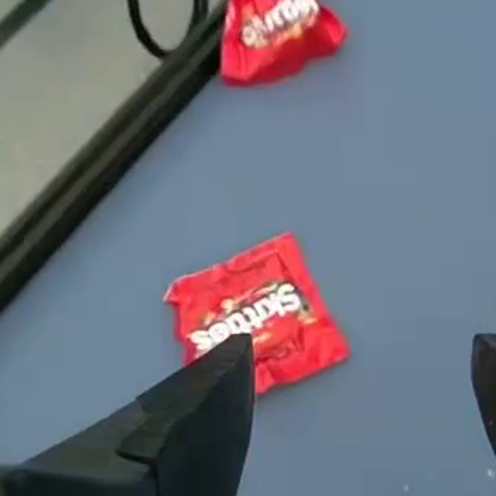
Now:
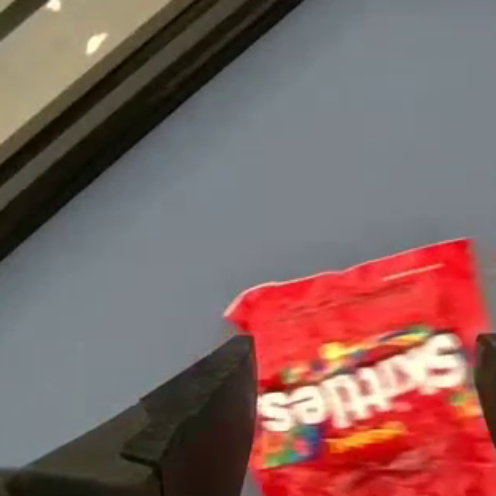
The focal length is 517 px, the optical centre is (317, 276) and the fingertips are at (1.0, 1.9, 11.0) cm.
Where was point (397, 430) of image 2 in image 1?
[268, 336]
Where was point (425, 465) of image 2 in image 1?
[286, 351]
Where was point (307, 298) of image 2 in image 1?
[209, 279]
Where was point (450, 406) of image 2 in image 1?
[296, 320]
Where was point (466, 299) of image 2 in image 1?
[295, 265]
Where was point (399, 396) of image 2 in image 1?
[267, 319]
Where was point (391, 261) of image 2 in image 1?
[251, 252]
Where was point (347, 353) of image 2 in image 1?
[235, 303]
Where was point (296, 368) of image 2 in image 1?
[209, 315]
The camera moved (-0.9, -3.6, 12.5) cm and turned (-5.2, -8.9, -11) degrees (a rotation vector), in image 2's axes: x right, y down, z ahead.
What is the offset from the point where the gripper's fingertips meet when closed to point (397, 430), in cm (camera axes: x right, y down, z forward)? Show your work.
Match in image 1: (268, 336)
Lens distortion: small
With the camera's turn undone = (268, 336) rotated by (5.2, 8.9, 11) degrees = (342, 286)
Shift in y = 286 - 430 = -144 px
Pixels from centre = 286 - 276 = 10 px
Depth = (focal length * move down - pixels from centre * move ahead) / shift = (517 * (-3.6) - 10 * 12.5) / (-144) = (-1861.2 - 125) / (-144) = -1986.2 / (-144) = 13.8 cm
Right of the camera = (x - centre x) * depth / focal length = (397 - 317) * 13.8 / 517 = 2.1 cm
Down from the camera = (y - centre y) * depth / focal length = (430 - 276) * 13.8 / 517 = 4.1 cm
From the fingertips = (right, down, depth) - fingertips = (2.1, 4.1, 13.8) - (1.0, 1.9, 11.0) = (1.1, 2.2, 2.8) cm
Is that point where the fingertips would close? no
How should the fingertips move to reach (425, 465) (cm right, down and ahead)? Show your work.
Match in image 1: (286, 351)
Lens distortion: small
With the camera's turn undone = (286, 351) rotated by (5.2, 8.9, 11) degrees = (357, 304)
Shift in y = 304 - 465 = -161 px
Pixels from centre = 304 - 276 = 28 px
Depth = (focal length * move down - pixels from centre * move ahead) / shift = (517 * (-3.6) - 28 * 12.5) / (-161) = (-1861.2 - 350) / (-161) = -2211.2 / (-161) = 13.7 cm
Right of the camera = (x - centre x) * depth / focal length = (425 - 317) * 13.7 / 517 = 2.9 cm
Down from the camera = (y - centre y) * depth / focal length = (465 - 276) * 13.7 / 517 = 5.0 cm
From the fingertips = (right, down, depth) - fingertips = (2.9, 5.0, 13.7) - (1.0, 1.9, 11.0) = (1.9, 3.1, 2.7) cm
Is that point where the fingertips would close? no
